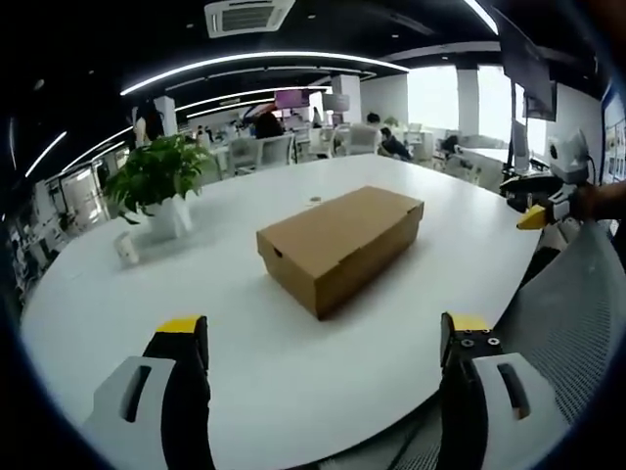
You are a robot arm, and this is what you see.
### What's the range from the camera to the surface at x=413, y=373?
189 mm

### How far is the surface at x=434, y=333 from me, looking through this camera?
233 mm

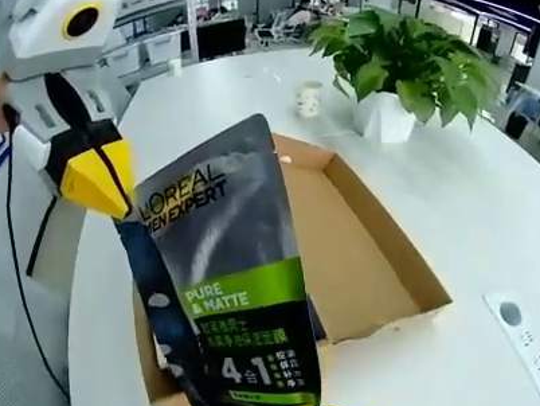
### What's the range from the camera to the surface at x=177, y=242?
141 mm

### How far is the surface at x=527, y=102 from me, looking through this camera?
2527 mm

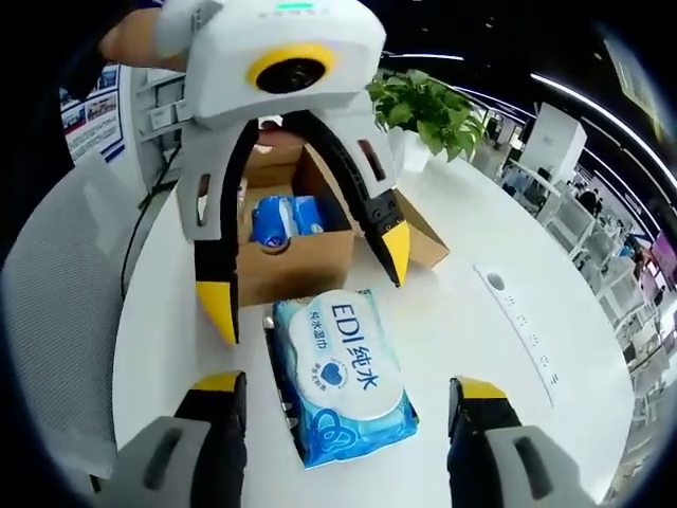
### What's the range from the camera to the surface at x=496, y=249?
411 mm

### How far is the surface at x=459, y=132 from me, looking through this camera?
438 mm

